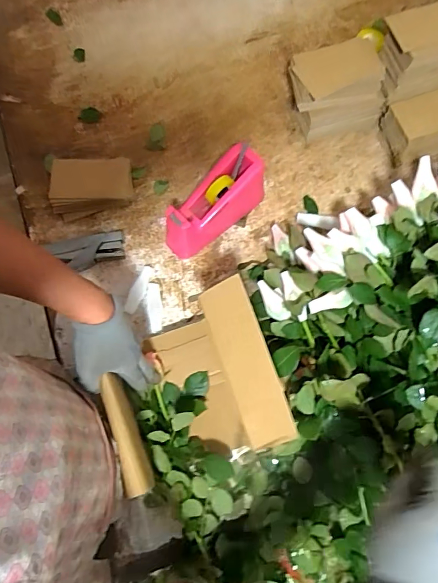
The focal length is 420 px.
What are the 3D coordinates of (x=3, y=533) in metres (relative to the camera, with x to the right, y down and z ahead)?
(-0.138, 0.155, 0.275)

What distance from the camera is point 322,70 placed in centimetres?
70.6

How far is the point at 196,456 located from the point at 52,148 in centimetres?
62.8

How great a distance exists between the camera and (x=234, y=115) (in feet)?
2.741

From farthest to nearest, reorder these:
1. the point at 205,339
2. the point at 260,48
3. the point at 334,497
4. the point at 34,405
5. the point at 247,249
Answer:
the point at 260,48 > the point at 247,249 > the point at 205,339 > the point at 334,497 > the point at 34,405

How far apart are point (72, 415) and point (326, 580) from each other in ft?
1.493

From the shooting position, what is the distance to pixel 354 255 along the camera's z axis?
598 millimetres

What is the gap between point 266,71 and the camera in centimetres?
85.7

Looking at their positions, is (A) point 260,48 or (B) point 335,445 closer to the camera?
(B) point 335,445

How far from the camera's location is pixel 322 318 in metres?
0.657

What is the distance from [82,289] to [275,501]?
41.9 centimetres

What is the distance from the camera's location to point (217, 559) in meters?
0.614

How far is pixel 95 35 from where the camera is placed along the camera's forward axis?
86.8 cm

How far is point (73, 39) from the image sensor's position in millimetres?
870

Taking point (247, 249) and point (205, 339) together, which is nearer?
point (205, 339)

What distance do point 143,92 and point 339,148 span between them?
0.404 metres

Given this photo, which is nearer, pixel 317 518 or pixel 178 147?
pixel 317 518

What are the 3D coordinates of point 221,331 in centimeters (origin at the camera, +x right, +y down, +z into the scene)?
(0.3, 5.2, 55.2)

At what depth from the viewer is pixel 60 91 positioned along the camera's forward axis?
33.20 inches

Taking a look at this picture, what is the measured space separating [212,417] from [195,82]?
0.647 m

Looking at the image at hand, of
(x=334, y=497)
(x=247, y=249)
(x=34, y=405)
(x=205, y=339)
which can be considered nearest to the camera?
(x=34, y=405)

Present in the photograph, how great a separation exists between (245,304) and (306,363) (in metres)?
0.146

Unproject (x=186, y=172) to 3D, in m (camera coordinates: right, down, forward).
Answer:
(-0.061, -0.226, 0.804)
